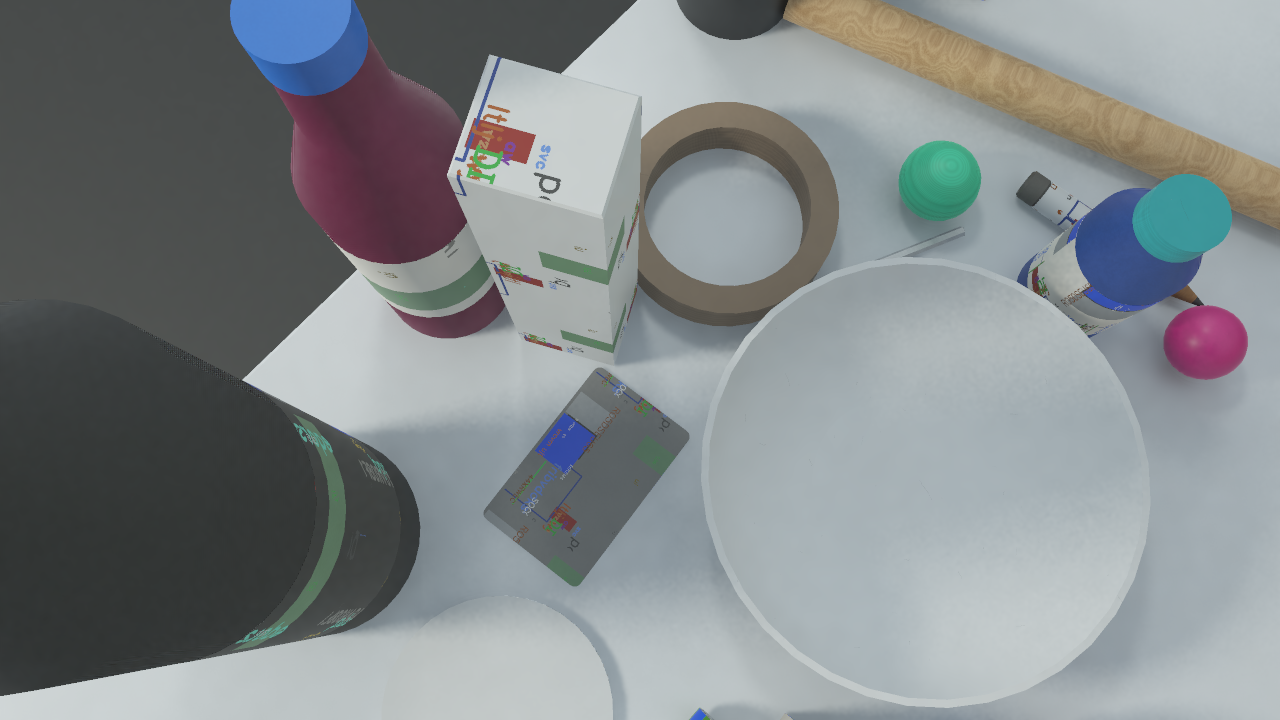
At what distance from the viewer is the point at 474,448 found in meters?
0.464

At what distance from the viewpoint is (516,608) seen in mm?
446

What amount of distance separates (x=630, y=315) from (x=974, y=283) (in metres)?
0.153

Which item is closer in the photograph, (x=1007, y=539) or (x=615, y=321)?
(x=615, y=321)

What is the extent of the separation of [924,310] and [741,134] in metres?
0.117

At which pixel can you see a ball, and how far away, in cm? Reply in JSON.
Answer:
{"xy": [939, 180], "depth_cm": 45.6}

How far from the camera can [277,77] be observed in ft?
0.855

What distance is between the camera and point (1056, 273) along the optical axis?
436mm

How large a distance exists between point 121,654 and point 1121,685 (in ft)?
1.307

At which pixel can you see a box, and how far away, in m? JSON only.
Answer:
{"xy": [555, 202], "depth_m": 0.279}

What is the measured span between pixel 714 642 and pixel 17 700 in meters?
0.300

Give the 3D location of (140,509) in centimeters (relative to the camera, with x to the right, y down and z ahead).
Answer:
(-10.4, 3.1, 21.3)

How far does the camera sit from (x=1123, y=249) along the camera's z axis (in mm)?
392

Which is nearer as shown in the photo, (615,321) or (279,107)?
(615,321)

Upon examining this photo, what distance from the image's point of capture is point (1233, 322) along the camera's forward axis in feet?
1.466

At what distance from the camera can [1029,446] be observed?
45.5 centimetres

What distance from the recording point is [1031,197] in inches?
18.90

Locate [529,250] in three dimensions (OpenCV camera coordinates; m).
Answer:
(-0.035, -0.035, 0.329)

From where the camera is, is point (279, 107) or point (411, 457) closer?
point (411, 457)
